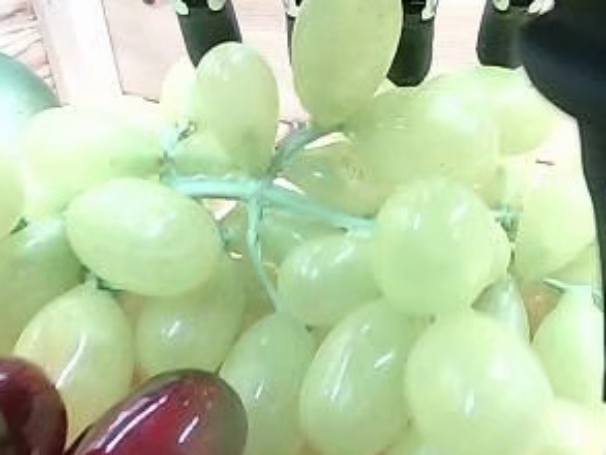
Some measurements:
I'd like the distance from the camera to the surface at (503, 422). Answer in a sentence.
I'd say 101 millimeters.
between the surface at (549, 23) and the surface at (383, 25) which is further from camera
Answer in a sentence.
That would be the surface at (383, 25).
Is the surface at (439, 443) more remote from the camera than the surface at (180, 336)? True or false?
false
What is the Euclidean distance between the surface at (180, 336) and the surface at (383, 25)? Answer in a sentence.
I'd say 74 millimeters.
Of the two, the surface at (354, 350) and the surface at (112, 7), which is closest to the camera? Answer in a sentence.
That would be the surface at (354, 350).
